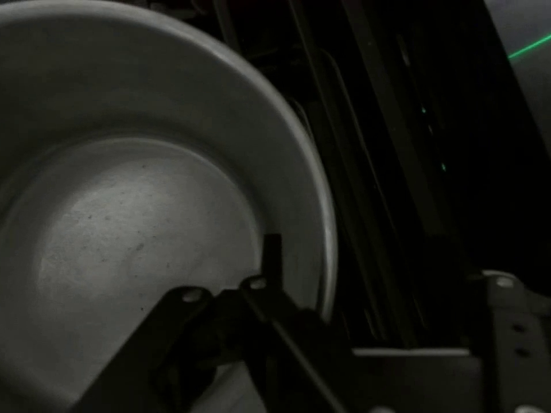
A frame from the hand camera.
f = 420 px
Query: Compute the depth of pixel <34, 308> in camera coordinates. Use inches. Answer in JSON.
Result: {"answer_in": 8.4}
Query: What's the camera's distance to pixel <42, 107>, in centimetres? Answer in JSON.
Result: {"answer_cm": 19.2}
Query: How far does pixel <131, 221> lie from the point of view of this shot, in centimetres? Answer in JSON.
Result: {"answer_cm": 22.5}
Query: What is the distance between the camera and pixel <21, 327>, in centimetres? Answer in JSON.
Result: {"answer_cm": 21.1}
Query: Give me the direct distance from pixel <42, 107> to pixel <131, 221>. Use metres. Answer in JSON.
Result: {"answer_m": 0.069}
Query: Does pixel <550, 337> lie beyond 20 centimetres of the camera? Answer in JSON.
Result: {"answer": false}
